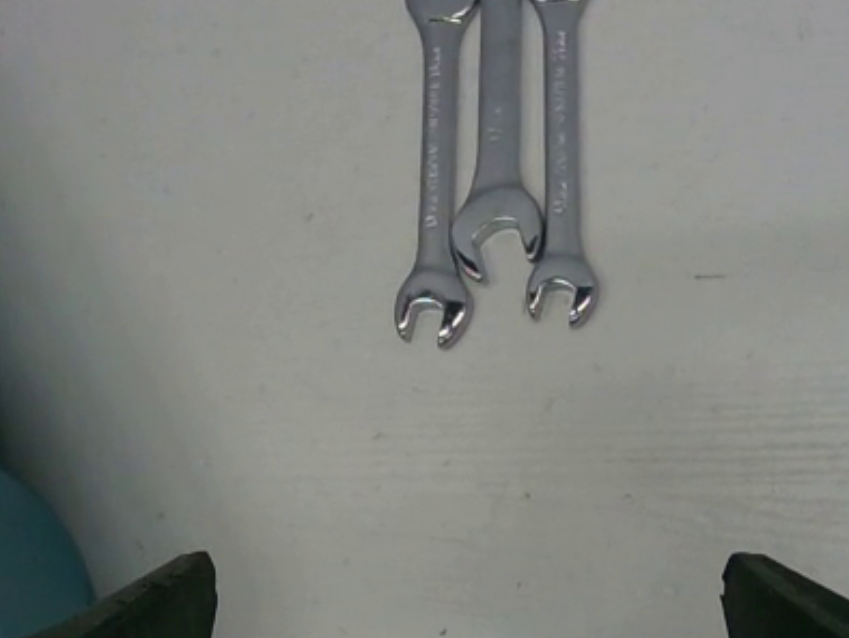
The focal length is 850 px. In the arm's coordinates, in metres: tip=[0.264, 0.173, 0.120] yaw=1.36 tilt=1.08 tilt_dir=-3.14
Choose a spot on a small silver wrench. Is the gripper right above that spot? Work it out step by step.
Small silver wrench: at (500, 203)
Where the gripper would land: (627, 597)
Gap right in the image ≈ -0.038 m
Gap up in the image ≈ 0.140 m
Image right, in the arm's axes = (cos(yaw), sin(yaw)) = (cos(1.36), sin(1.36)) = (0.209, 0.978)
Image up, in the arm's axes = (-sin(yaw), cos(yaw)) = (-0.978, 0.209)
Move = gap right · image right + gap up · image up = -0.038 · (0.209, 0.978) + 0.140 · (-0.978, 0.209) = (-0.145, -0.008) m
Goal = tip + move = (0.264, 0.173) + (-0.145, -0.008) = (0.119, 0.165) m
Distance to move = √((-0.145)² + (-0.008)²) = 0.145 m
Lined up (within 0.02 m)? 0.145 ≥ 0.02, so no
